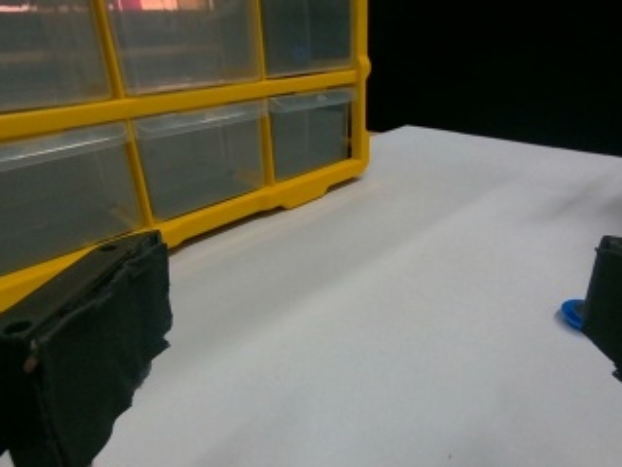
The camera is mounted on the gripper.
the point at [57, 244] z distance from camera (mm): 293
measured depth of the yellow cabinet at pixel [137, 166] (mm): 310
the point at [129, 222] distance from viewpoint (mm): 323
